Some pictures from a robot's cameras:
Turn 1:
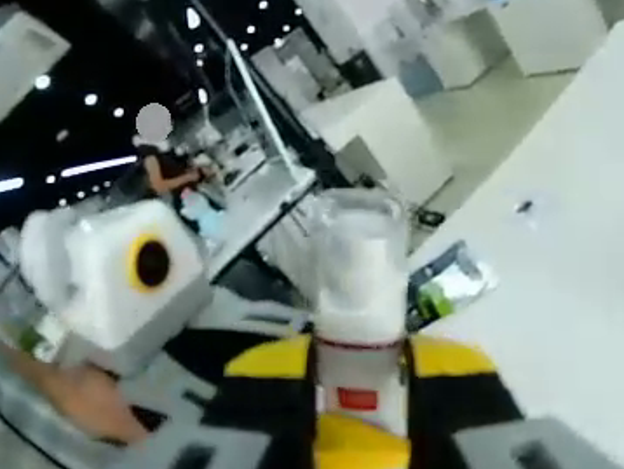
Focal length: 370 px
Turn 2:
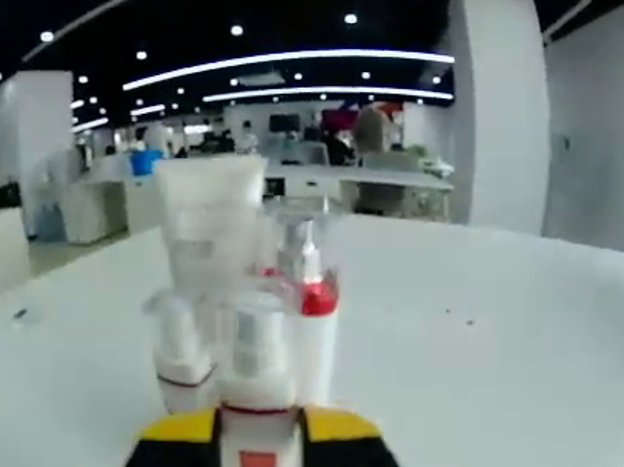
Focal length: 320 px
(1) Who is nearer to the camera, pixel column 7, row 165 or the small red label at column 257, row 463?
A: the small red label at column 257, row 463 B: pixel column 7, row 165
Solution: A
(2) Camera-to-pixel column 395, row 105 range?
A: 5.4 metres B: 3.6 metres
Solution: A
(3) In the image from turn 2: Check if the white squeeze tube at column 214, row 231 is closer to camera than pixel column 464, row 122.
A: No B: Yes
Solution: B
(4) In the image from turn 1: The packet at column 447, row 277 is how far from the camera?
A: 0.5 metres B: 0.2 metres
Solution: A
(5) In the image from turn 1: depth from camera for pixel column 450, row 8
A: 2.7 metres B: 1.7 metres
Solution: A
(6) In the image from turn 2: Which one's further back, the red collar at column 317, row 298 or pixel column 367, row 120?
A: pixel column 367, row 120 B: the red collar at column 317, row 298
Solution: A
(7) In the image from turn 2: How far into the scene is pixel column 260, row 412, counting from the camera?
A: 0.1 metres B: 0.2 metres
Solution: A
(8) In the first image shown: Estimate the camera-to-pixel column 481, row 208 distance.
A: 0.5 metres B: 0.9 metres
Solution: A
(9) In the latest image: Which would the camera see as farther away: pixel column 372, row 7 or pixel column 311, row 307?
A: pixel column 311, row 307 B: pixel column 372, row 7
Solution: B
